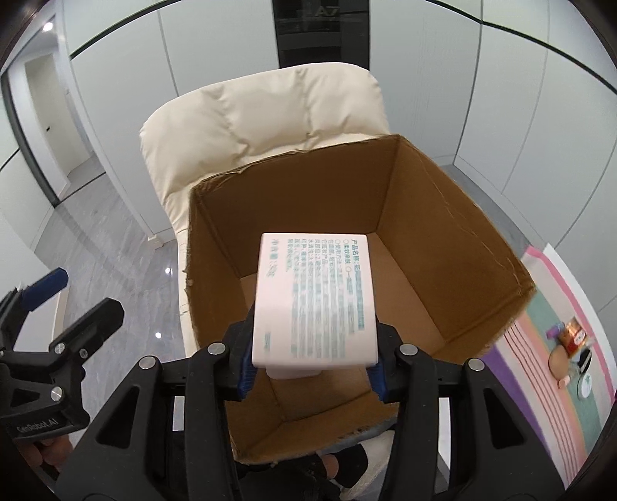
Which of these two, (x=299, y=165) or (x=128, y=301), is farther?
(x=128, y=301)

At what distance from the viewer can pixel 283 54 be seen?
63.8 cm

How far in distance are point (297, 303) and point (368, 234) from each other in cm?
40.0

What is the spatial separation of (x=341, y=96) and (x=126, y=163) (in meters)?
0.844

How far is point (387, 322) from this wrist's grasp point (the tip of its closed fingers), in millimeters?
269

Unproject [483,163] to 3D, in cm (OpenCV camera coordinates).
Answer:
(104.8, -47.7, 108.7)

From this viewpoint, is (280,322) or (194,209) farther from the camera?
(194,209)

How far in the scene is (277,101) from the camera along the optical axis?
401mm

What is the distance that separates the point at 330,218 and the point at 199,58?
71.7 cm

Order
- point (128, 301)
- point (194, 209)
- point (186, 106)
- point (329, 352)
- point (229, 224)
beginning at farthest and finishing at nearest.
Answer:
point (128, 301) → point (186, 106) → point (229, 224) → point (194, 209) → point (329, 352)

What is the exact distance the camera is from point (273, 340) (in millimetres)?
74

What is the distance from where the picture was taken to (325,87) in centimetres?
40.9

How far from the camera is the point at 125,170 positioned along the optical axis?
71.6 centimetres

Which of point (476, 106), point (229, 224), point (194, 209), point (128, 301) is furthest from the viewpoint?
point (476, 106)

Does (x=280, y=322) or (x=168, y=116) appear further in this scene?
(x=168, y=116)

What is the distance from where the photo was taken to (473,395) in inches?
1.87

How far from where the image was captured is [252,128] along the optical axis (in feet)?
1.338

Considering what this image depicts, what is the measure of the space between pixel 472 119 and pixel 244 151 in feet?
4.534

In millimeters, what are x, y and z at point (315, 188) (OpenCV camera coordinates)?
(8, -74, 320)

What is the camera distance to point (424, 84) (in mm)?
862

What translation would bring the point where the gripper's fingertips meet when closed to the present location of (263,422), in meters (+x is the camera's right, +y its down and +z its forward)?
(-0.046, 0.142, 0.054)

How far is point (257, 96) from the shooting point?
38.6 centimetres

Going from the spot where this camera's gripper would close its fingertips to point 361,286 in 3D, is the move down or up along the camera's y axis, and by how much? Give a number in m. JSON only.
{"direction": "up", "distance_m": 0.020}

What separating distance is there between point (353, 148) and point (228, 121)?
0.255 metres

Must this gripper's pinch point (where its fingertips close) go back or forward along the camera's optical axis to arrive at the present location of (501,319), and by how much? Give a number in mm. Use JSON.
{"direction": "forward", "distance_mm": 36}

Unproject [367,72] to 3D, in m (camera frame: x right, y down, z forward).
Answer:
(0.127, -0.374, 0.412)

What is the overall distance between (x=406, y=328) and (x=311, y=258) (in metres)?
0.326
